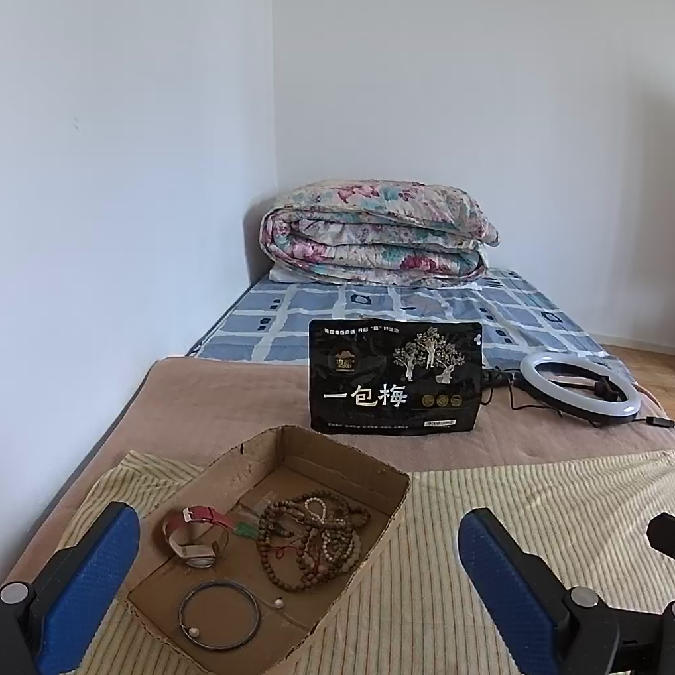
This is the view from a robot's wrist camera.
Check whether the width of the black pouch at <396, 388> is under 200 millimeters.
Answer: Yes.
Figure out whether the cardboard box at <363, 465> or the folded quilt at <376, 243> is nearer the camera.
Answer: cardboard box
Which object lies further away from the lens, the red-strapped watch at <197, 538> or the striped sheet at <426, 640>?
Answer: red-strapped watch
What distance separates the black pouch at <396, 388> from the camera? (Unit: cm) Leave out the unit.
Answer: 52.6
